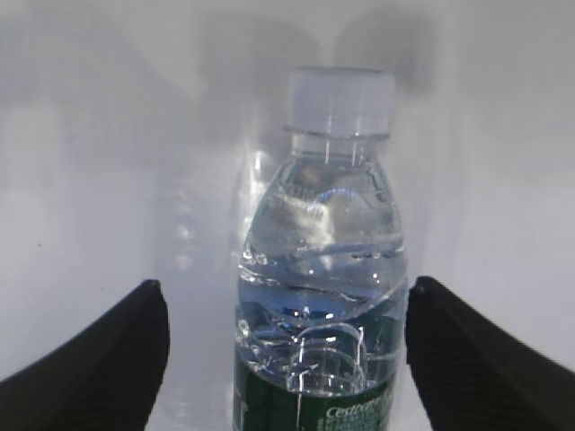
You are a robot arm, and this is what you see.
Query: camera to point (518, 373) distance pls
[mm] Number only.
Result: 74
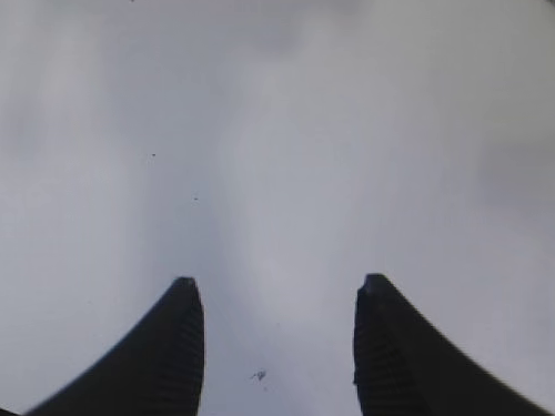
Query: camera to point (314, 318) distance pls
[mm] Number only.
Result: 324
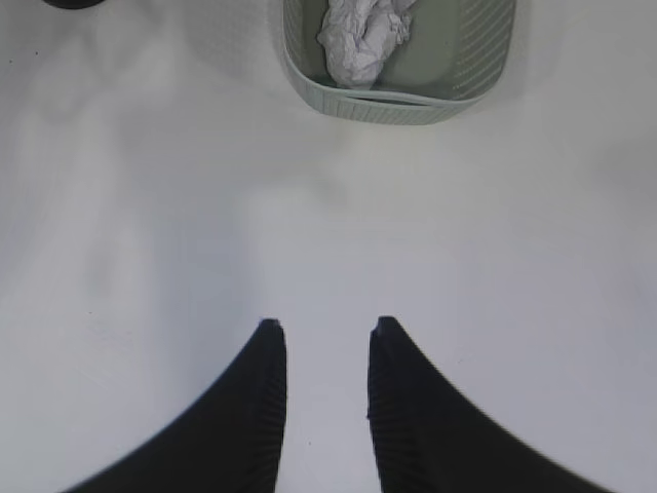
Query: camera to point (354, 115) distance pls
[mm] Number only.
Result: 389
